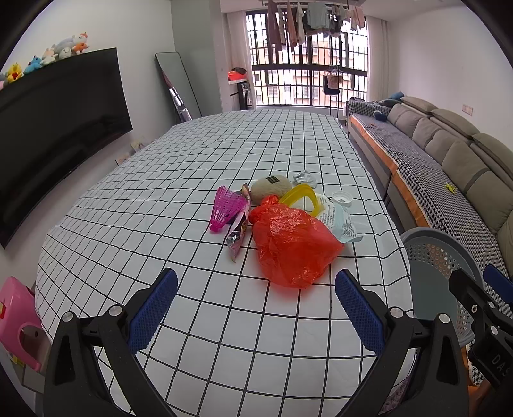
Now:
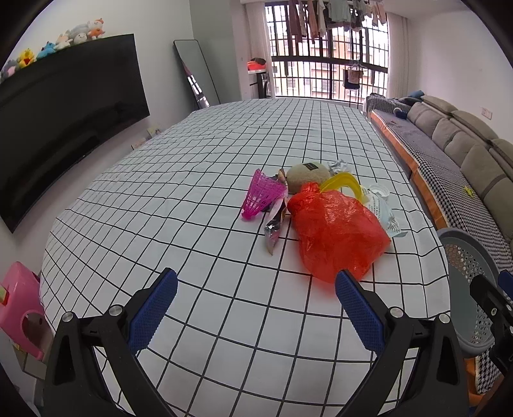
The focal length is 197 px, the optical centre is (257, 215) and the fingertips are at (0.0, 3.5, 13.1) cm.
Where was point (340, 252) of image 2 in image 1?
[288, 259]
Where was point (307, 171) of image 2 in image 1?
[269, 184]
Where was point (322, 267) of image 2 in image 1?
[275, 272]
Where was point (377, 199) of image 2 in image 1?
[333, 208]
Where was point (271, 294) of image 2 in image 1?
[233, 297]
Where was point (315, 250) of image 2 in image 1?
[266, 258]
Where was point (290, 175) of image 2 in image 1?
[253, 189]
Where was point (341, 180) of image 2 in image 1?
[301, 191]
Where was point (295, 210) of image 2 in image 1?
[253, 222]
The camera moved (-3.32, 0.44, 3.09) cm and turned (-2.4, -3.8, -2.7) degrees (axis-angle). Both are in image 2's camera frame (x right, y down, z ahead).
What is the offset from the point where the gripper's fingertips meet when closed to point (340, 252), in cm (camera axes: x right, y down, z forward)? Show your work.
Same point in image 1: (288, 259)
Lens distortion: too large to triangulate
Estimated depth ≈ 16.4 cm
Right of the camera ≈ 7.6 cm
Down from the camera ≈ 3.4 cm
Offset = (right, down, depth) - fingertips = (7.6, 3.4, 16.4) - (0.0, 3.5, 13.1) = (7.6, -0.1, 3.3) cm
Between the fingers? no
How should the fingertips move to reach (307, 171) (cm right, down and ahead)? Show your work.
Same point in image 1: (269, 184)
Lens distortion: too large to triangulate
Estimated depth ≈ 29.6 cm
Right of the camera ≈ 7.9 cm
Down from the camera ≈ -6.8 cm
Offset = (right, down, depth) - fingertips = (7.9, -6.8, 29.6) - (0.0, 3.5, 13.1) = (7.9, -10.3, 16.5) cm
Between the fingers? no
